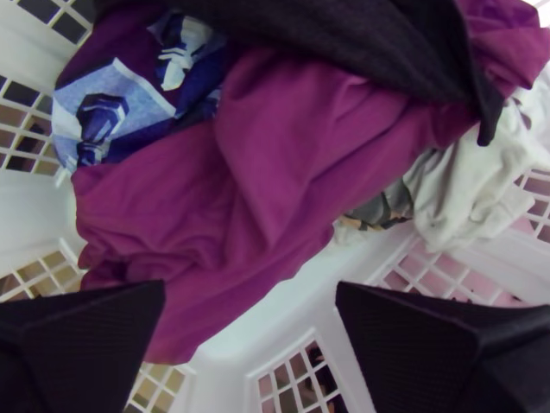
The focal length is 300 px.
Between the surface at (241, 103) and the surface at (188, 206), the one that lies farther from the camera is the surface at (188, 206).
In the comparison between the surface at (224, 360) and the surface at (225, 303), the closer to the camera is the surface at (225, 303).
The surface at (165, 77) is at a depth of 6 inches.
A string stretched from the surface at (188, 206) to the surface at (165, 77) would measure 3 inches.
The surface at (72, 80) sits 5 inches from the camera.
